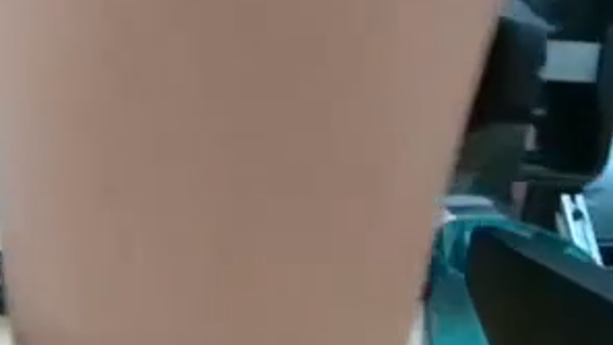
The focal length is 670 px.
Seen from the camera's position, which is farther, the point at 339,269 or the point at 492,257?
the point at 492,257

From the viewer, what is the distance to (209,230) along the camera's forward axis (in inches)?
2.57

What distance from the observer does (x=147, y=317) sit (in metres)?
0.07

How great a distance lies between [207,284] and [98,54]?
2.6 cm

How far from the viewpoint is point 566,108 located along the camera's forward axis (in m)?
0.17

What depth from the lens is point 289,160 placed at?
2.48 inches

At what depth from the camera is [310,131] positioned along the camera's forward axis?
62 mm

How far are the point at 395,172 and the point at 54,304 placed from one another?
0.04m

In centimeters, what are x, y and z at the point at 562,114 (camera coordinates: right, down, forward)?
(5.9, -1.4, 17.2)

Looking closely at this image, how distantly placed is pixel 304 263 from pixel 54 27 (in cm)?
3.4

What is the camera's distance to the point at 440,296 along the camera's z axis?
40.7 centimetres

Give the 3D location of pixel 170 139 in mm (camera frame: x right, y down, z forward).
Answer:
(-13, -3, 60)

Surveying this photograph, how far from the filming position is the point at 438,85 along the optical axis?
2.68 inches

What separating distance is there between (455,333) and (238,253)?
36.1cm

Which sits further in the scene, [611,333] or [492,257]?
[492,257]

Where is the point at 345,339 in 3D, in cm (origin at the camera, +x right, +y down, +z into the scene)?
(0.4, 1.9, 7.9)

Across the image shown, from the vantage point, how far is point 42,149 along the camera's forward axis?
0.06 m

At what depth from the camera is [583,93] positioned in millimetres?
168

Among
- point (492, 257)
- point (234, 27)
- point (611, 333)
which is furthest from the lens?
point (492, 257)

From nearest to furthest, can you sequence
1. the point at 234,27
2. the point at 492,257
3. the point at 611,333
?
the point at 234,27 < the point at 611,333 < the point at 492,257

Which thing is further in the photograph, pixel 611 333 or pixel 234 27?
pixel 611 333

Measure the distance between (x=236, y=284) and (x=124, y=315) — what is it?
0.52 inches
